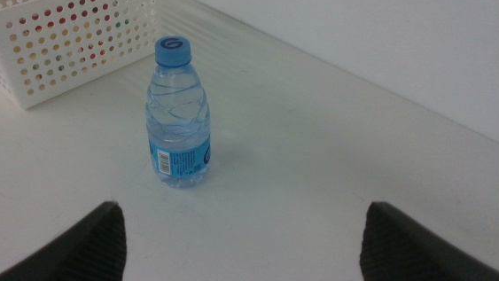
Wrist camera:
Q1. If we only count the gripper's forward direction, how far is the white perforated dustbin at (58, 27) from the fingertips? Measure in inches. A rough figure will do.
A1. 16

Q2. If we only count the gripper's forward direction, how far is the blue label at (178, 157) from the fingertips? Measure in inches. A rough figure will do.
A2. 10

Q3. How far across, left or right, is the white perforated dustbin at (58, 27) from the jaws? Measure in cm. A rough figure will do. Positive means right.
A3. -21

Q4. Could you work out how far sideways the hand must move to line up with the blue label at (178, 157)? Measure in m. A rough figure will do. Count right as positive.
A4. -0.05

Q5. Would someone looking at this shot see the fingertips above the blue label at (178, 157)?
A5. no

